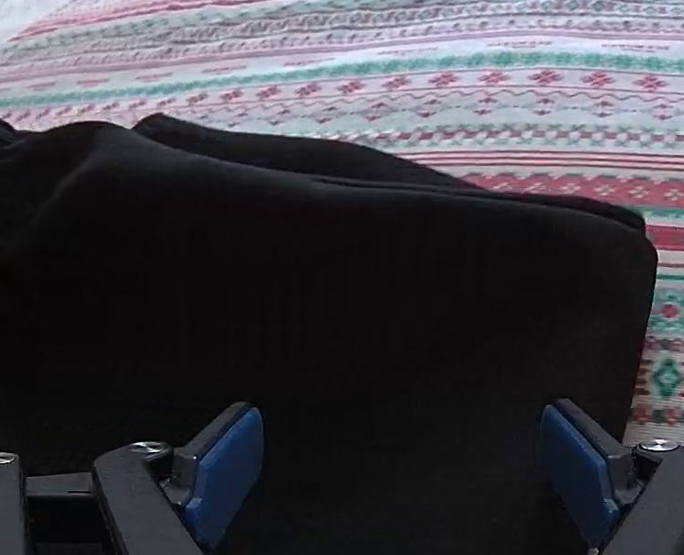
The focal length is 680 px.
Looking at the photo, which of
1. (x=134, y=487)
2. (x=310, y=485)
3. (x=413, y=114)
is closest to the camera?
(x=134, y=487)

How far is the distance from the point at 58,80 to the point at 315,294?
0.497 meters

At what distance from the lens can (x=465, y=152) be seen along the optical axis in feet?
1.015

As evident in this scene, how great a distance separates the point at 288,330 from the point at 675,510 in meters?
0.112

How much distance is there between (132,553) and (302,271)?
0.108 metres

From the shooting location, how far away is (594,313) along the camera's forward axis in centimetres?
15.9

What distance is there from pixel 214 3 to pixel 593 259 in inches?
21.19

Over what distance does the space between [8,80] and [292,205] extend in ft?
1.869

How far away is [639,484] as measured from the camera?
3.43 inches

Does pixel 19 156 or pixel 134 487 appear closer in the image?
pixel 134 487

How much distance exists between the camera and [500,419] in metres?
0.152

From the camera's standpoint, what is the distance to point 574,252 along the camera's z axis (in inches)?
6.32

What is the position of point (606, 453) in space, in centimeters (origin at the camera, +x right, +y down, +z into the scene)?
(3.8, 2.6, 9.2)

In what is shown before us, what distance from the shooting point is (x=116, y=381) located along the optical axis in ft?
0.596

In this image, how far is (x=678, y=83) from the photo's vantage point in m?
0.313

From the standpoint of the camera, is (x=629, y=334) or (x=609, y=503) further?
(x=629, y=334)

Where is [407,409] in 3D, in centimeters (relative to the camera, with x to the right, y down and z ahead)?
(1.5, 3.1, 15.8)

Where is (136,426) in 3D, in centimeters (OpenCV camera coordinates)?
(-5.5, 3.9, 17.4)

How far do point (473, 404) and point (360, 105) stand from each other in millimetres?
247

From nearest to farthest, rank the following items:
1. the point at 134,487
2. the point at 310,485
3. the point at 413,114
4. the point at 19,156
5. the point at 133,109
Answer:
the point at 134,487 → the point at 310,485 → the point at 19,156 → the point at 413,114 → the point at 133,109

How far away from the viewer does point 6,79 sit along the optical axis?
0.611 m

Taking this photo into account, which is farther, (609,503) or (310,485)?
(310,485)

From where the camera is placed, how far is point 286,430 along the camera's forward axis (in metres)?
0.162
